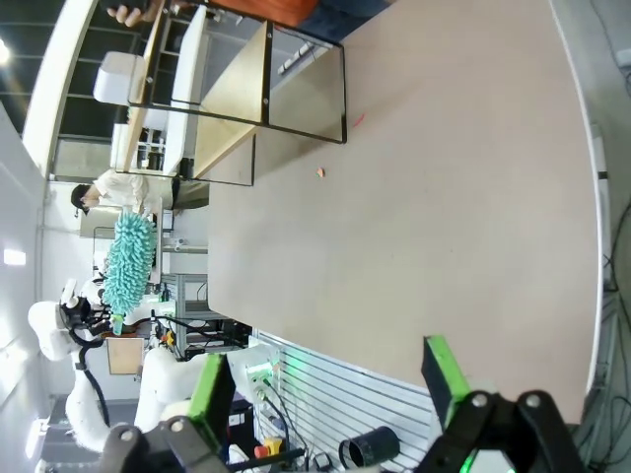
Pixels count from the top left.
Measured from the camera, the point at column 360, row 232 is 22 in away.
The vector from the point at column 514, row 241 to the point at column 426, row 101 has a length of 9 in.
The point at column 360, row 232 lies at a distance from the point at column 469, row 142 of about 9 in.
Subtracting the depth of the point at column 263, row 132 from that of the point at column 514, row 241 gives -22 in.
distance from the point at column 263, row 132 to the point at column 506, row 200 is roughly 27 in
